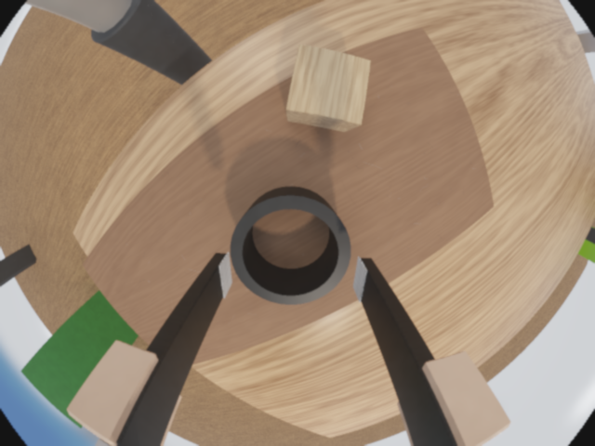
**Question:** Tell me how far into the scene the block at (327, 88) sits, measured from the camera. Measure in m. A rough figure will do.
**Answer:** 0.13 m

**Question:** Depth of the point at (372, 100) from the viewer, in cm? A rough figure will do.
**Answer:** 17 cm

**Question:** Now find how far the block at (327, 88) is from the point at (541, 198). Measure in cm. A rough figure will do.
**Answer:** 42 cm

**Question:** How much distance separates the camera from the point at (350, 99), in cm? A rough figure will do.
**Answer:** 13 cm

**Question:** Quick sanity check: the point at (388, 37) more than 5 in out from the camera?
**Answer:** Yes

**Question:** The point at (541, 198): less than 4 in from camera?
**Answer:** No

